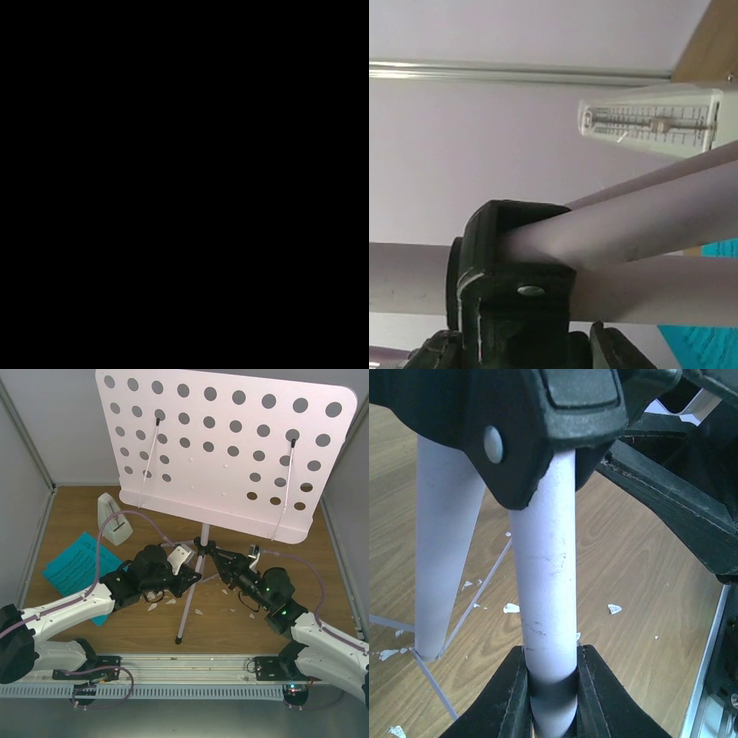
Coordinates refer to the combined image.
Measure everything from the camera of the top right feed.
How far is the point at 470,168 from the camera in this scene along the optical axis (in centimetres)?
82.7

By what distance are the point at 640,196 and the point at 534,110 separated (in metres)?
0.801

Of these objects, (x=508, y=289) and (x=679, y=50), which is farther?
(x=679, y=50)

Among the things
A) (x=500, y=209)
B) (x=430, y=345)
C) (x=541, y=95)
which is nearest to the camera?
(x=430, y=345)

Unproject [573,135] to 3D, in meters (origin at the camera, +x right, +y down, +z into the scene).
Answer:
(0.037, -0.090, 0.862)

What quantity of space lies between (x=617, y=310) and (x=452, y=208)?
2.325ft

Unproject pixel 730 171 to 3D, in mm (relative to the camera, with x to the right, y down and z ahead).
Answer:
(32, -2, 84)

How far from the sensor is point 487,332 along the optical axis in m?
0.105

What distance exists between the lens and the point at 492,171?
0.828 meters

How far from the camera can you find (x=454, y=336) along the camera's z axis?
8.7 cm

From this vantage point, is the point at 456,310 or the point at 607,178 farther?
the point at 607,178

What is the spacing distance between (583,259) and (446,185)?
744 mm

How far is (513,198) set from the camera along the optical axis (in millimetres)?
811

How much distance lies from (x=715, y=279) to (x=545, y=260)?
0.161ft

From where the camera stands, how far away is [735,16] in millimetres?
593

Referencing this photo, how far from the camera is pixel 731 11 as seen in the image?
606 millimetres

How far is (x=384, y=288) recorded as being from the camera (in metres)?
0.117
